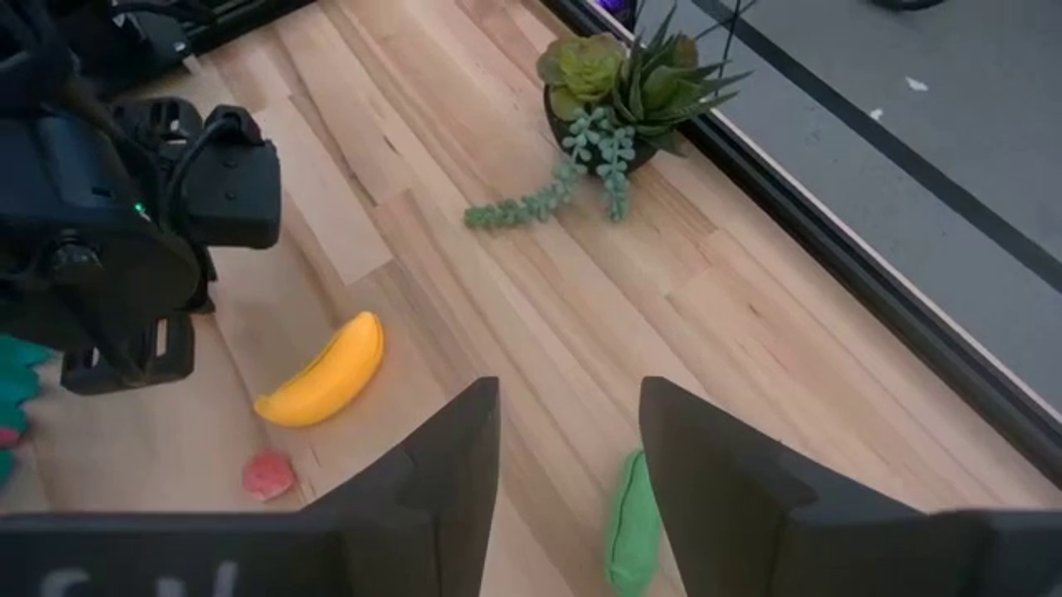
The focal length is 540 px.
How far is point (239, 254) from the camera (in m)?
0.417
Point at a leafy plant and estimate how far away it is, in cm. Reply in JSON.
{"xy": [581, 60], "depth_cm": 37.9}
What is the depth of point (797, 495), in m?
0.061
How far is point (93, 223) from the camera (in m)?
0.173
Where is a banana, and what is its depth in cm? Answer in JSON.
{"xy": [316, 395], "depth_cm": 33.6}
